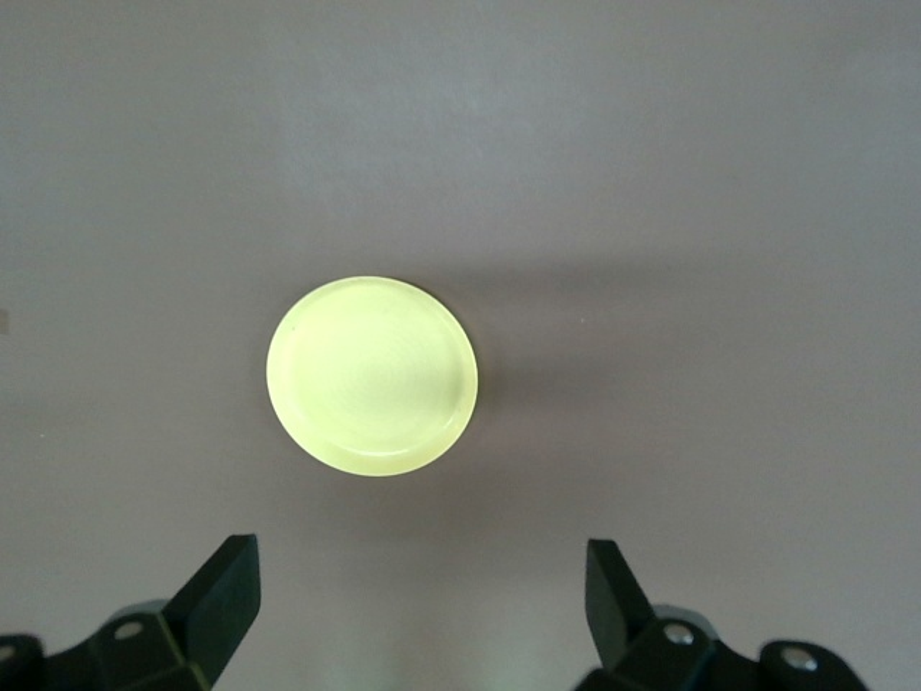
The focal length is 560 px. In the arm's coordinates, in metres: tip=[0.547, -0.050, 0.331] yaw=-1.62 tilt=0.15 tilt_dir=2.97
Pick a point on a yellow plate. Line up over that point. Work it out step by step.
Yellow plate: pixel (371, 363)
Spot straight below the gripper: (454, 318)
Gap right in the picture ~ -0.074 m
Gap up in the picture ~ -0.043 m
Picture right, in the arm's axes = (cos(yaw), sin(yaw)) = (cos(-1.62), sin(-1.62)) = (-0.049, -0.999)
Picture up, in the arm's axes = (-sin(yaw), cos(yaw)) = (0.999, -0.049)
Move = gap right * picture right + gap up * picture up = -0.074 * (-0.049, -0.999) + (-0.043) * (0.999, -0.049) = (-0.039, 0.076) m
New position = tip + move = (0.547, -0.050) + (-0.039, 0.076) = (0.508, 0.026) m
Distance to move = sqrt((-0.039)**2 + 0.076**2) = 0.085 m
Lined up already (within 0.02 m)? 0.085 >= 0.02, so no
